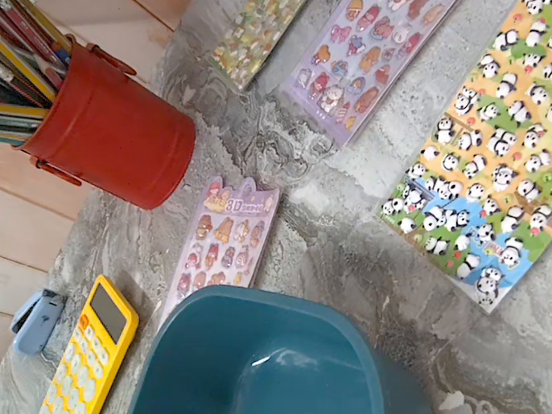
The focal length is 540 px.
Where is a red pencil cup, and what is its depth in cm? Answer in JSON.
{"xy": [116, 138], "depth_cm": 43.3}
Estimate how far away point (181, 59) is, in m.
0.559
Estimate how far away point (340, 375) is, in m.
0.292
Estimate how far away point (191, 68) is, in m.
0.541
